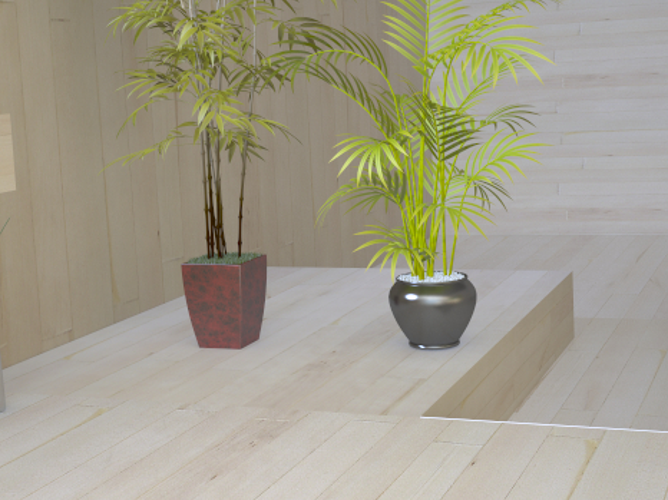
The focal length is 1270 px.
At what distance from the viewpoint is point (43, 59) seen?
12.9 feet

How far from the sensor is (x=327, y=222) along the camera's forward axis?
6.28 metres

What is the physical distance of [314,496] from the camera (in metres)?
2.53

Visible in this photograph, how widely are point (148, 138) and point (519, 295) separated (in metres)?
1.44

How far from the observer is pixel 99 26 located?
4.24m

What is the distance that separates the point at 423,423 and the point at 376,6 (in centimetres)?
433

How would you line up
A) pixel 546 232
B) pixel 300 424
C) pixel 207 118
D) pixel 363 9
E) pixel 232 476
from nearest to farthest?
pixel 232 476 < pixel 300 424 < pixel 207 118 < pixel 363 9 < pixel 546 232

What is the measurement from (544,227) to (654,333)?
2.84 metres

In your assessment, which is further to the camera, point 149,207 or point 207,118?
point 149,207

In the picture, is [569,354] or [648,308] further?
[648,308]

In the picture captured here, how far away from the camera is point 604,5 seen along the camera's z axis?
750 cm

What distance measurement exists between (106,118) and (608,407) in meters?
1.90

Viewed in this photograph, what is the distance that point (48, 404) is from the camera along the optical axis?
331 centimetres

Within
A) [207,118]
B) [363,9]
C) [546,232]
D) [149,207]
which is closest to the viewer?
[207,118]

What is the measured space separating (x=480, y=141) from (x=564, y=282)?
3177mm

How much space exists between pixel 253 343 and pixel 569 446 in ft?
4.57

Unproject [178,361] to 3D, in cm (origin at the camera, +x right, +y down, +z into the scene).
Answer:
(-46, 33, 373)

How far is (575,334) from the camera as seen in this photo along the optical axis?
5.06 m

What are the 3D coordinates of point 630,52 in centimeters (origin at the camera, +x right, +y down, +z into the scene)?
(173, -116, 749)

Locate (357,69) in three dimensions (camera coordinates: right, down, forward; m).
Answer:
(0.12, -0.95, 6.68)

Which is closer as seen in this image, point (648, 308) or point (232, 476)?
point (232, 476)

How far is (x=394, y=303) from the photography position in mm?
3712

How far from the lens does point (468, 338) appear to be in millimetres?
3866
